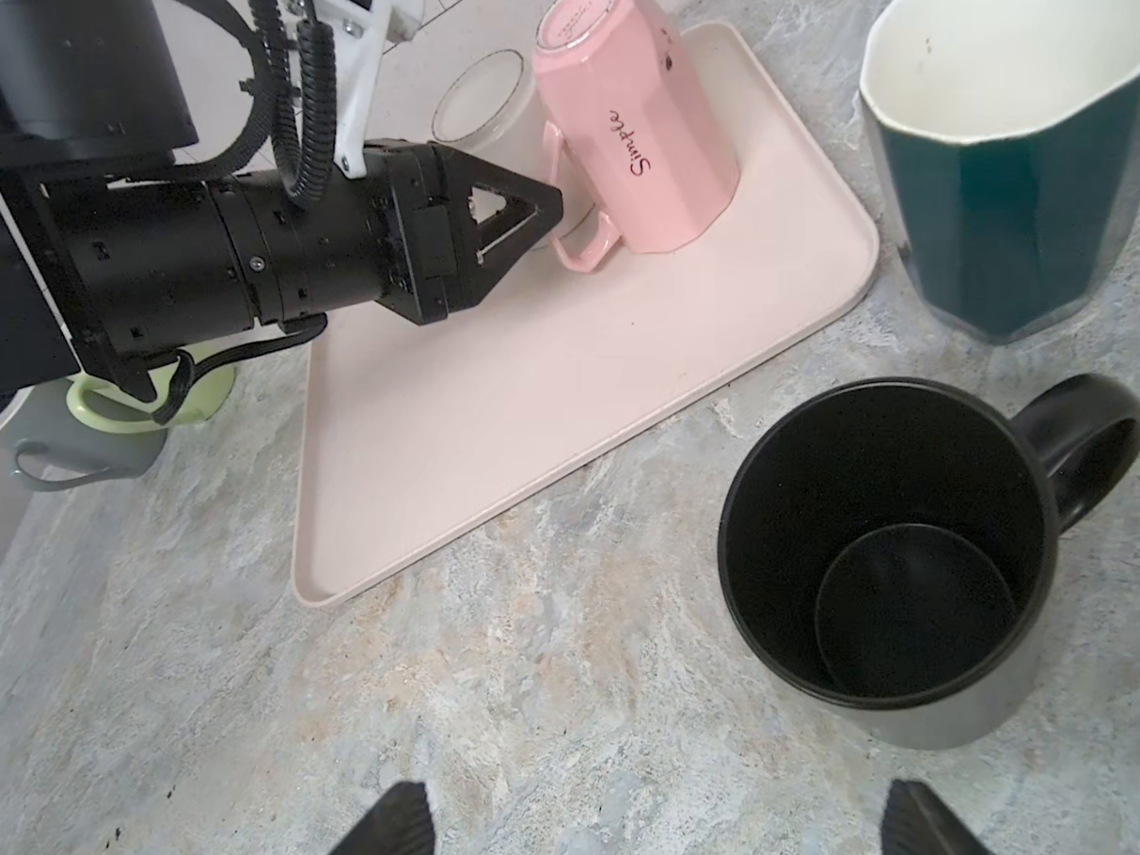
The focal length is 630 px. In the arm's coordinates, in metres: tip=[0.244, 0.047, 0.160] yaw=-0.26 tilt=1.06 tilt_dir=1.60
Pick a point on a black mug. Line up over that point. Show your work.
Black mug: at (901, 504)
Spot straight below the gripper: (866, 830)
Gap right in the image: about 0.033 m
Gap up in the image: about 0.097 m
Image right, in the arm's axes = (cos(yaw), sin(yaw)) = (cos(-0.26), sin(-0.26)) = (0.966, -0.257)
Image up, in the arm's axes = (-sin(yaw), cos(yaw)) = (0.257, 0.966)
Move = gap right * image right + gap up * image up = 0.033 * (0.966, -0.257) + 0.097 * (0.257, 0.966) = (0.057, 0.085) m
Goal = tip + move = (0.244, 0.047) + (0.057, 0.085) = (0.301, 0.132) m
Length of the move = sqrt(0.057^2 + 0.085^2) = 0.102 m
Lined up before moving (within 0.02 m)? 0.102 >= 0.02, so no
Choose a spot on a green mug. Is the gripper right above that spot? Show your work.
Green mug: at (1020, 73)
Spot straight below the gripper: (866, 830)
Gap right in the image: about 0.098 m
Gap up in the image: about 0.199 m
Image right, in the arm's axes = (cos(yaw), sin(yaw)) = (cos(-0.26), sin(-0.26)) = (0.966, -0.257)
Image up, in the arm's axes = (-sin(yaw), cos(yaw)) = (0.257, 0.966)
Move = gap right * image right + gap up * image up = 0.098 * (0.966, -0.257) + 0.199 * (0.257, 0.966) = (0.146, 0.167) m
Goal = tip + move = (0.244, 0.047) + (0.146, 0.167) = (0.390, 0.214) m
Length of the move = sqrt(0.146^2 + 0.167^2) = 0.222 m
Lined up (within 0.02 m)? 0.222 >= 0.02, so no
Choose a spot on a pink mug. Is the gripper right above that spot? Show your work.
Pink mug: at (631, 117)
Spot straight below the gripper: (866, 830)
Gap right in the image: about -0.052 m
Gap up in the image: about 0.285 m
Image right, in the arm's axes = (cos(yaw), sin(yaw)) = (cos(-0.26), sin(-0.26)) = (0.966, -0.257)
Image up, in the arm's axes = (-sin(yaw), cos(yaw)) = (0.257, 0.966)
Move = gap right * image right + gap up * image up = -0.052 * (0.966, -0.257) + 0.285 * (0.257, 0.966) = (0.023, 0.289) m
Goal = tip + move = (0.244, 0.047) + (0.023, 0.289) = (0.267, 0.336) m
Length of the move = sqrt(0.023^2 + 0.289^2) = 0.290 m
Lined up (within 0.02 m)? 0.290 >= 0.02, so no
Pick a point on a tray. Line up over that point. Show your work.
Tray: at (462, 410)
Spot straight below the gripper: (866, 830)
Gap right in the image: about -0.215 m
Gap up in the image: about 0.217 m
Image right, in the arm's axes = (cos(yaw), sin(yaw)) = (cos(-0.26), sin(-0.26)) = (0.966, -0.257)
Image up, in the arm's axes = (-sin(yaw), cos(yaw)) = (0.257, 0.966)
Move = gap right * image right + gap up * image up = -0.215 * (0.966, -0.257) + 0.217 * (0.257, 0.966) = (-0.152, 0.265) m
Goal = tip + move = (0.244, 0.047) + (-0.152, 0.265) = (0.092, 0.312) m
Length of the move = sqrt((-0.152)^2 + 0.265^2) = 0.305 m
Lined up before moving (within 0.02 m)? 0.305 >= 0.02, so no
